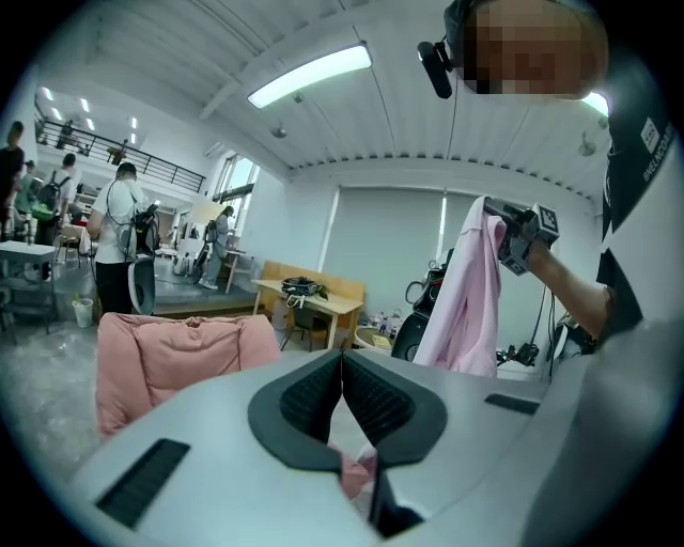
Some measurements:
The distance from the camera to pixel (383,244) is 2.465 m.
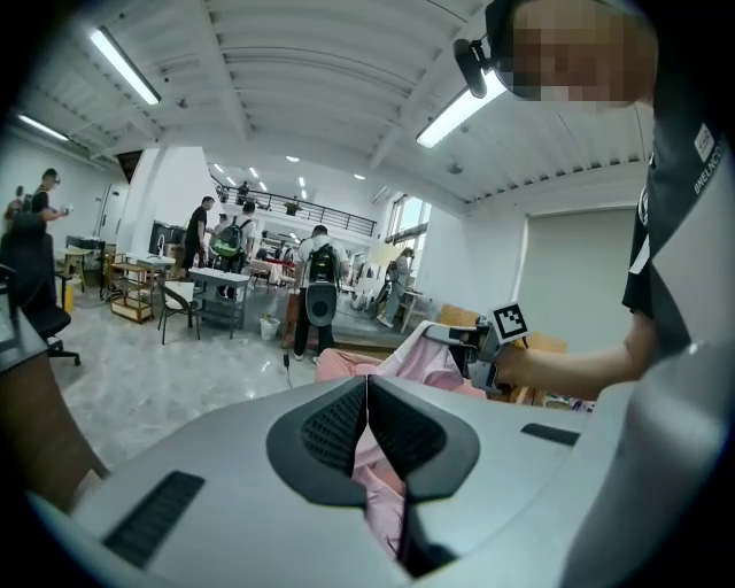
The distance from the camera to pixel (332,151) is 2.164 m.
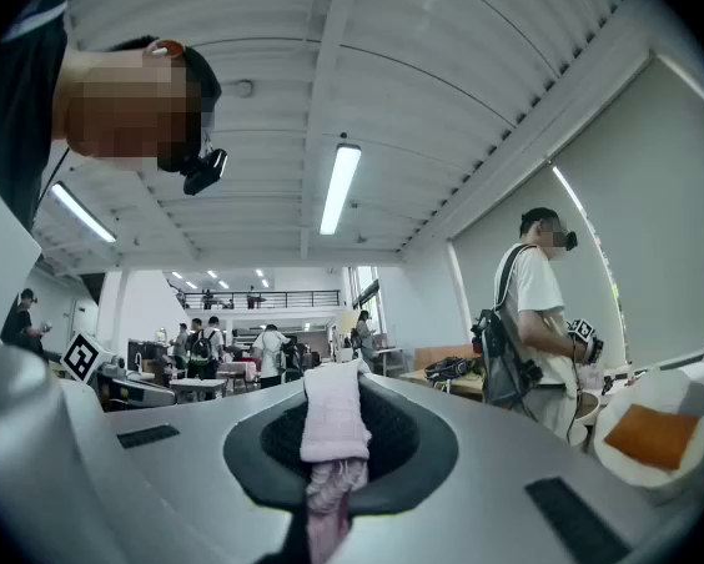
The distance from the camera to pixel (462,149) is 1.674 m.
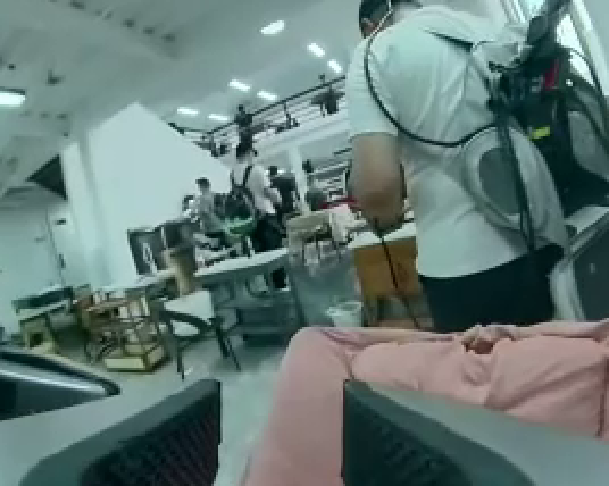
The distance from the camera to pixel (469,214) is 0.661 m.
